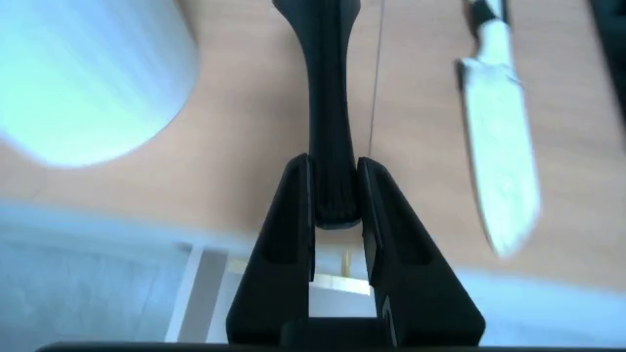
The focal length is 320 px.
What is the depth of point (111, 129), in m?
0.245
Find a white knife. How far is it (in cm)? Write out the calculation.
Position in the image: (499, 147)
Opposite edges: (465, 132), (527, 121)
Size in pixels = sqrt((527 - 465)^2 + (132 - 121)^2) = 63 px
Physical size ≈ 5.3 cm
Distance = focal length * physical size / size in pixels = 320 * 5.3 / 63 = 26.9 cm
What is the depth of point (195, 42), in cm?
30.7
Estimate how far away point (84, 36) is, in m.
0.202
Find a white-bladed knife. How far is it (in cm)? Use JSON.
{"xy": [499, 167], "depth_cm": 24.1}
